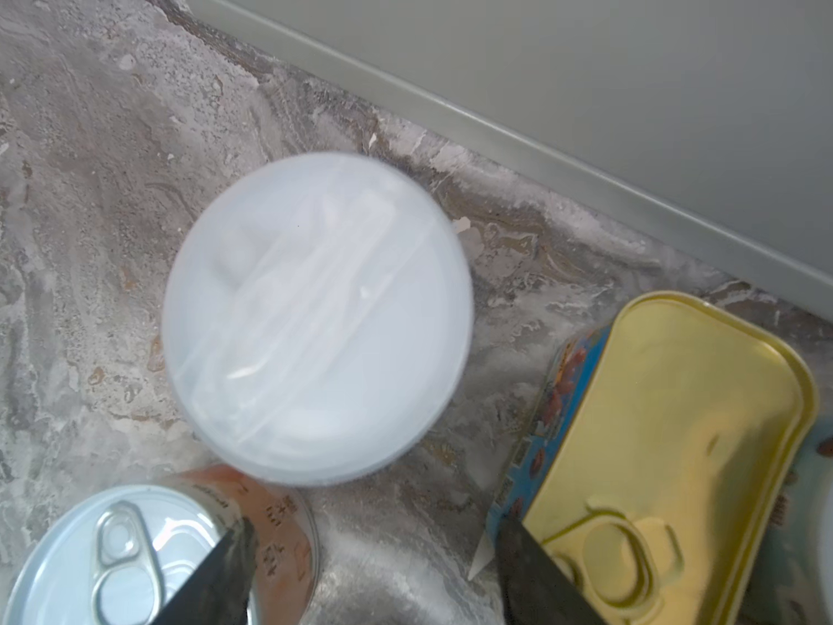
Which one's closer to the fingers, the reddish label at (283, 550) or the gold tin at (672, 448)? Tell me briefly.
I'd say the reddish label.
